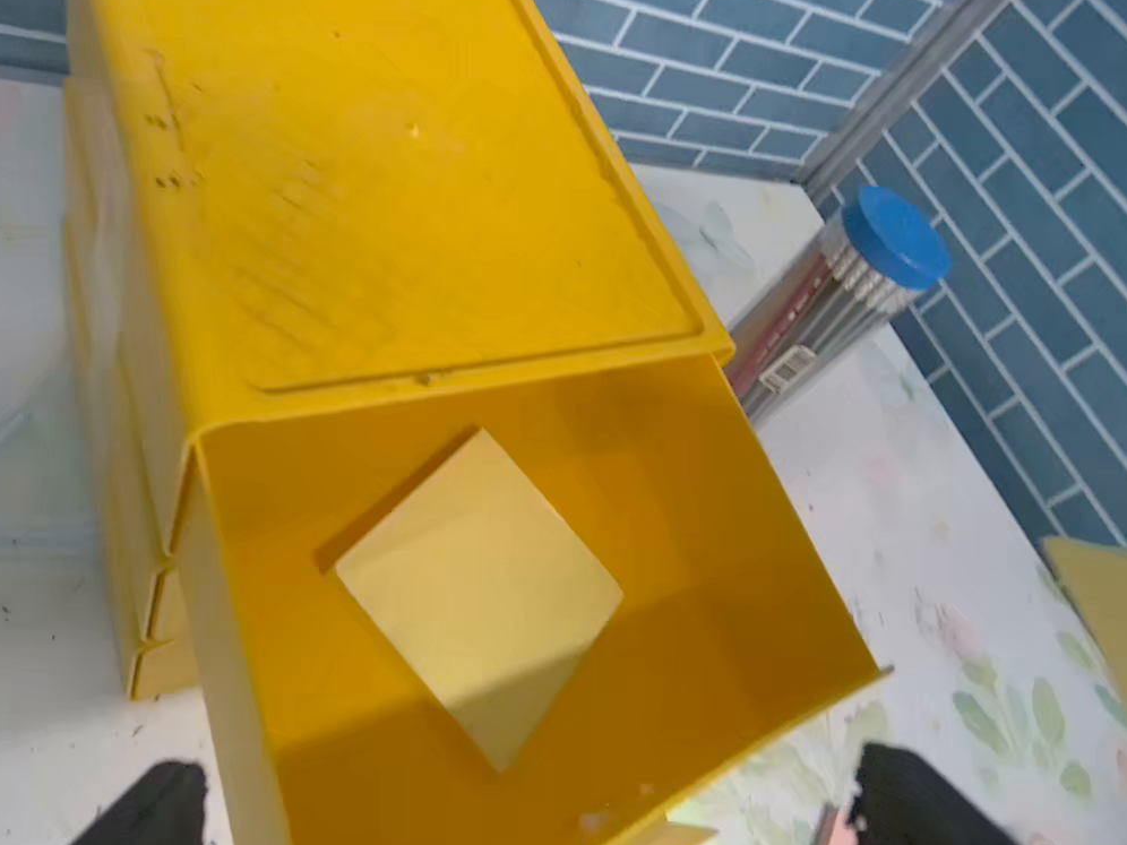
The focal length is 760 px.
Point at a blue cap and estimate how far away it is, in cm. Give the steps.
Location: (889, 232)
Opposite edges: (855, 199), (937, 281)
Size in pixels = sqrt((937 - 855)^2 + (281 - 199)^2) = 116 px
Physical size: about 6.4 cm
Distance from the camera = focal length * physical size / size in pixels = 760 * 6.4 / 116 = 41.9 cm
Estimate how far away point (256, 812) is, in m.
0.165
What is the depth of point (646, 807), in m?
0.201
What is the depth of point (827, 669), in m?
0.244
